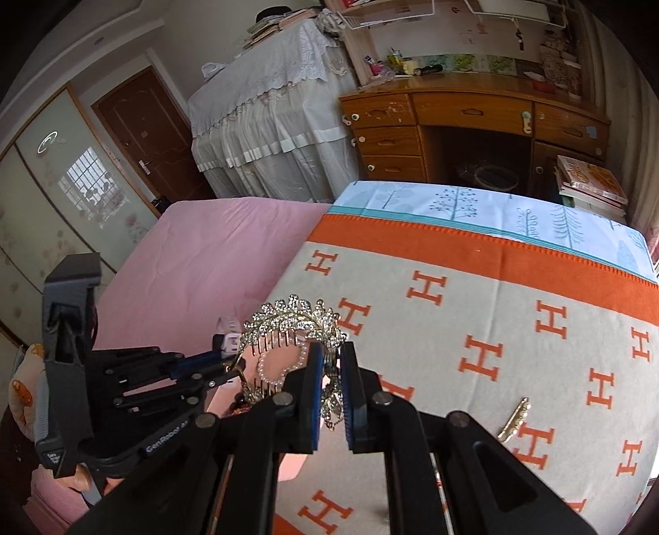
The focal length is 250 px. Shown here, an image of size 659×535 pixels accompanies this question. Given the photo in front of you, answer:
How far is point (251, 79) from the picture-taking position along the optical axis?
3.520 feet

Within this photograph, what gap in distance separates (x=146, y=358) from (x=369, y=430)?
0.184m

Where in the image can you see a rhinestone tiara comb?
(297, 315)

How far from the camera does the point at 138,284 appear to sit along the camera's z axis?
1.003 meters

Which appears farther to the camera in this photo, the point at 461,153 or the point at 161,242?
the point at 161,242

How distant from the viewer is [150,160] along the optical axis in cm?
215.4

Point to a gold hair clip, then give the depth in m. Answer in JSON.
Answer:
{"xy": [515, 420], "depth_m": 0.172}

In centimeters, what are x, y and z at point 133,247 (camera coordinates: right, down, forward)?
(-192.3, -35.0, 189.3)

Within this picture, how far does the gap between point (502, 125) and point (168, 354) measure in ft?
3.630

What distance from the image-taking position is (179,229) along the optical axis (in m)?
1.139

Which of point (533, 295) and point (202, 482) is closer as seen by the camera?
point (202, 482)

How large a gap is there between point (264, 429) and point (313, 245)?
0.388m

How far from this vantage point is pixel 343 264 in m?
0.384

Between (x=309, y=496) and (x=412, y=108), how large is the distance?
3.862ft

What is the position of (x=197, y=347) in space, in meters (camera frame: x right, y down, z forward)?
(-0.348, 0.168, 0.577)

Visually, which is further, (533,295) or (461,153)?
(461,153)

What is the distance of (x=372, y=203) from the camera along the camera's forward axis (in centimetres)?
45.4

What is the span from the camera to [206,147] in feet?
5.335

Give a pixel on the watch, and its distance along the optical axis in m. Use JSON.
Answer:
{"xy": [229, 340], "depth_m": 0.214}

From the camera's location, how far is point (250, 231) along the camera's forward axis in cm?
79.9
